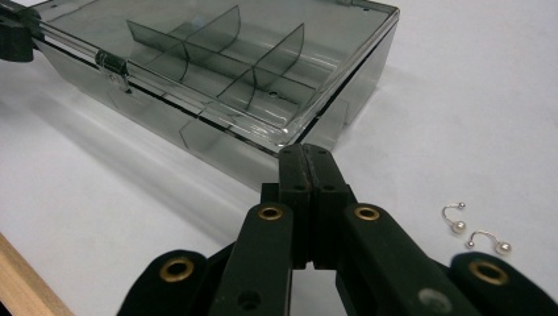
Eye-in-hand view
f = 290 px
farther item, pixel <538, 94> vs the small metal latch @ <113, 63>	pixel <538, 94>
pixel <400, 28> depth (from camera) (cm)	24.0
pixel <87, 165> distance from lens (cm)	15.9
